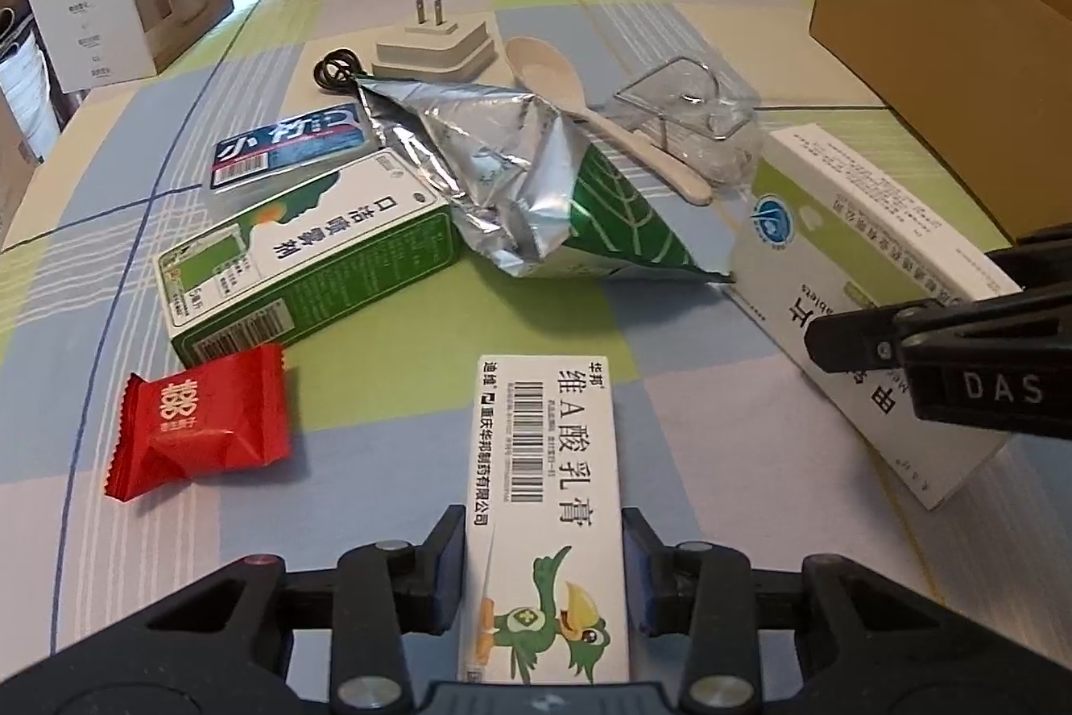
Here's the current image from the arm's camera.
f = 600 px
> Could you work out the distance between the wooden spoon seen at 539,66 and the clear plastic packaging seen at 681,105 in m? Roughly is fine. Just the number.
0.08
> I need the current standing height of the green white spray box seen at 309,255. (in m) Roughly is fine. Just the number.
0.03
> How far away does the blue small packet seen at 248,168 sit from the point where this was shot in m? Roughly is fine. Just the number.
0.24
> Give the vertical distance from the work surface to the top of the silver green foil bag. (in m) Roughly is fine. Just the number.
0.04
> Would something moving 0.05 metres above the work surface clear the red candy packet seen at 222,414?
Yes.
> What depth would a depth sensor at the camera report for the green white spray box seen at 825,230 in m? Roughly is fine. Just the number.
0.17
